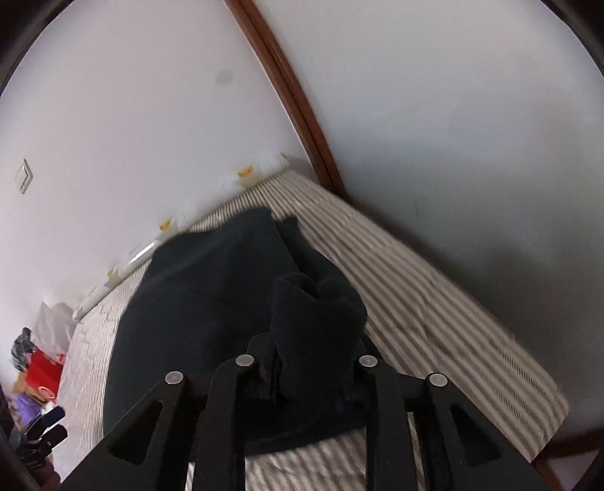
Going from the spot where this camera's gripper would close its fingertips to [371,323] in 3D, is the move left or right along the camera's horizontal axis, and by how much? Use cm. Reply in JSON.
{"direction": "right", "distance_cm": 5.4}

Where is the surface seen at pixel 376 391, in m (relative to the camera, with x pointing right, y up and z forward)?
(0.021, -0.040, 0.058)

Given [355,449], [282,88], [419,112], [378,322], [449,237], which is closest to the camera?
[355,449]

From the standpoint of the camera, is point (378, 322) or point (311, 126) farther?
point (311, 126)

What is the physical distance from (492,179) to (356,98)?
251 mm

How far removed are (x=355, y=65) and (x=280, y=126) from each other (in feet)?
0.989

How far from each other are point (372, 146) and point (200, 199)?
419mm

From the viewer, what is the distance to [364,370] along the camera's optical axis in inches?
2.80

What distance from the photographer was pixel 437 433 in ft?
0.135

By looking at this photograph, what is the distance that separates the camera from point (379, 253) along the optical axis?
239mm

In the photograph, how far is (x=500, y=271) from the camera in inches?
9.44

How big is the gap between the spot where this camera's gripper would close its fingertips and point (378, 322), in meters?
0.080

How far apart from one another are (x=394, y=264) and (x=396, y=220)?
264 mm

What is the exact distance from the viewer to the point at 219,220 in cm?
49.7

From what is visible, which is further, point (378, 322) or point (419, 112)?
point (419, 112)

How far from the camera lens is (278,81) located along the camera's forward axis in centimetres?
43.2

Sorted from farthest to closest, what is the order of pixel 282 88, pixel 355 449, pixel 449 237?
pixel 282 88 > pixel 449 237 > pixel 355 449

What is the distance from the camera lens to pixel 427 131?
240mm

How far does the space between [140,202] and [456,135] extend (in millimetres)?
658

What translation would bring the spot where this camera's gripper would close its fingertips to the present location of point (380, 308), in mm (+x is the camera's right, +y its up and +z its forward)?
(63, -8, 60)

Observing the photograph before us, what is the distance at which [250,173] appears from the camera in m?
0.528

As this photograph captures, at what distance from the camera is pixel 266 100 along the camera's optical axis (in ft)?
1.560

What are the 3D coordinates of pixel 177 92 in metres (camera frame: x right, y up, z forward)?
(-0.295, 0.378, 0.382)

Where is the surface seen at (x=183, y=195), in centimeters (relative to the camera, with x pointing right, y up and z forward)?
(-30.7, 15.3, 52.3)

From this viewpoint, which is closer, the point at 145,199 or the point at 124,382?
the point at 124,382

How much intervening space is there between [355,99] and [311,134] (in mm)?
217

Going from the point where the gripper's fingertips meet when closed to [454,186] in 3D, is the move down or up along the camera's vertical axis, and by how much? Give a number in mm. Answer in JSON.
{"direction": "up", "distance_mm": 129}
